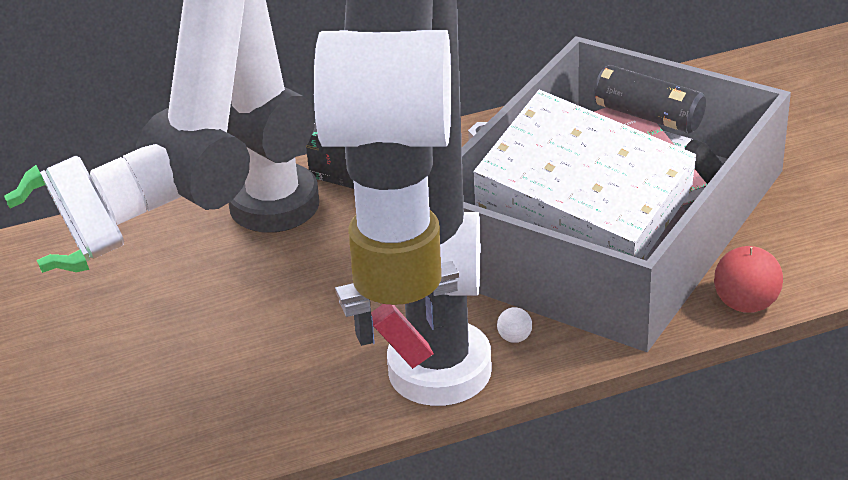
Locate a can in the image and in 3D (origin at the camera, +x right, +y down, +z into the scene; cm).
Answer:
(650, 98), at (28.1, -17.6, 198.2)

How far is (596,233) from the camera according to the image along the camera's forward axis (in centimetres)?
180.3

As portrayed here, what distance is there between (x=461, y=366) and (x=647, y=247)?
268 mm

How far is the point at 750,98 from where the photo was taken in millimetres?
2009

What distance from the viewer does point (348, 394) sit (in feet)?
5.78

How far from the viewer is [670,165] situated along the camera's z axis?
1.84 m

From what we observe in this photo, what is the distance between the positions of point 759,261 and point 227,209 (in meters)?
0.68

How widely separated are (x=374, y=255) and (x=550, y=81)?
0.86 m

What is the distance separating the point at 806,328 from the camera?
1.83 meters

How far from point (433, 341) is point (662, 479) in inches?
45.49

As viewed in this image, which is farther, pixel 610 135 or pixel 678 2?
pixel 678 2

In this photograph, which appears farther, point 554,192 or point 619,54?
point 619,54

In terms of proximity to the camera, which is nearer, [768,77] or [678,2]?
[768,77]

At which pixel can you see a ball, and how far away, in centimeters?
(514, 325), 179.1 centimeters

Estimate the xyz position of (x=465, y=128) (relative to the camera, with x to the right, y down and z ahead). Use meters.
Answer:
(0.056, -0.152, 2.172)

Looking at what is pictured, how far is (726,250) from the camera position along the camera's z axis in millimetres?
1932

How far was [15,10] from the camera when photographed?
4.20 meters

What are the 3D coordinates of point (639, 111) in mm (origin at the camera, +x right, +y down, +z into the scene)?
(269, -161, 1996)

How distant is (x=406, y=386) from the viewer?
1736 mm
